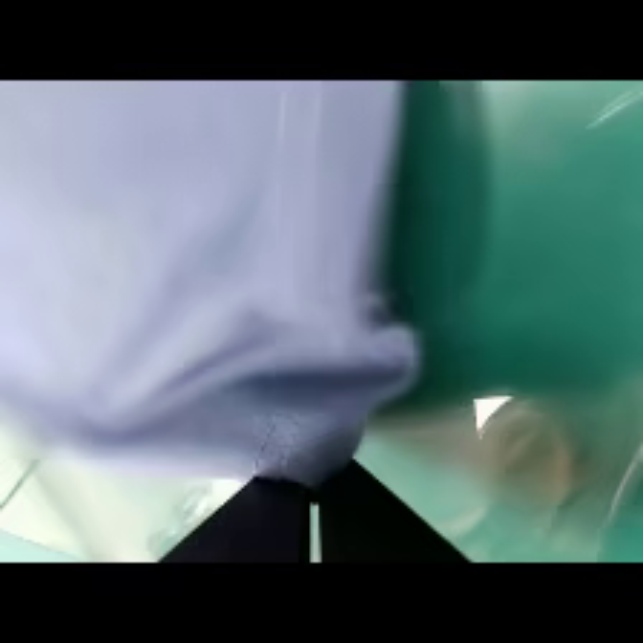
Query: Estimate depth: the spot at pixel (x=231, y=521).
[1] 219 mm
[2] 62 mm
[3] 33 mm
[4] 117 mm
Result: 4
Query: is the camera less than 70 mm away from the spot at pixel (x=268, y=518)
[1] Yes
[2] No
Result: 2
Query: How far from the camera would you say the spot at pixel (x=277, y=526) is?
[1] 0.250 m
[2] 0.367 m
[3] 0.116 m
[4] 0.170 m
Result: 3
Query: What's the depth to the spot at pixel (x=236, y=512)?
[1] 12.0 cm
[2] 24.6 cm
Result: 1
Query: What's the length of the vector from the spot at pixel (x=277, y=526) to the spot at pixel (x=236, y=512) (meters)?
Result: 0.009 m
